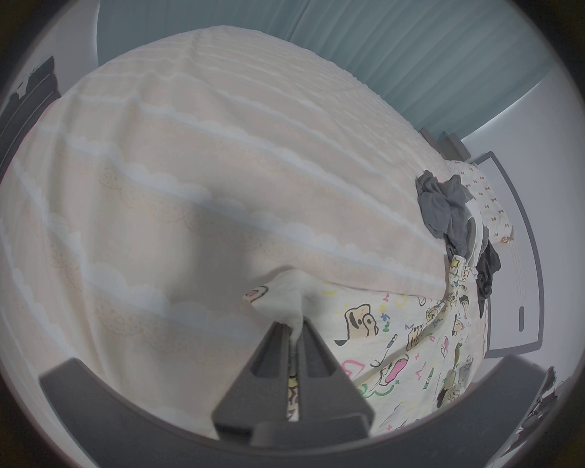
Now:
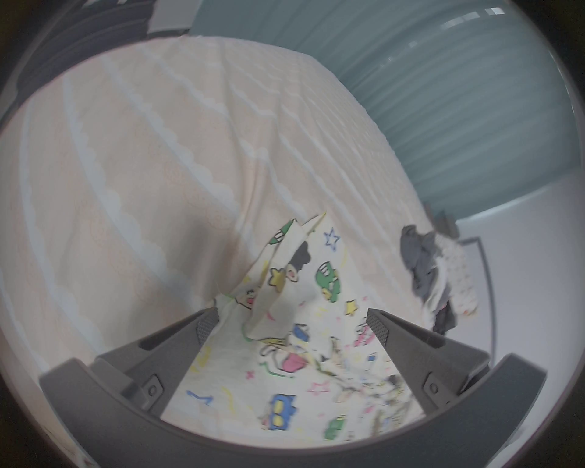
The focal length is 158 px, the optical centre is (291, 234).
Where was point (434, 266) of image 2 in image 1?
[469, 218]
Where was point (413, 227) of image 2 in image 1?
[428, 175]
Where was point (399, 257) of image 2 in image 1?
[425, 231]
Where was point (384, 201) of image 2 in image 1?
[380, 157]
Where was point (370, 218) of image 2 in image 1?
[366, 206]
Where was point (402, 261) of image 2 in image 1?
[430, 233]
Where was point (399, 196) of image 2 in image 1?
[396, 138]
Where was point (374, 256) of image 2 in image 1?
[390, 272]
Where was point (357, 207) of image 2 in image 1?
[337, 204]
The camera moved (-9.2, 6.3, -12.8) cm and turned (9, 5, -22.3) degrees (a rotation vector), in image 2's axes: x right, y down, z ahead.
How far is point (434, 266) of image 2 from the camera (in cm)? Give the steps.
In image 1: (469, 218)
Lens distortion: too large to triangulate
Depth ≈ 42.9 cm
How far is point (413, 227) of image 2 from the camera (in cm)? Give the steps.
In image 1: (428, 175)
Lens distortion: too large to triangulate
Depth ≈ 45.3 cm
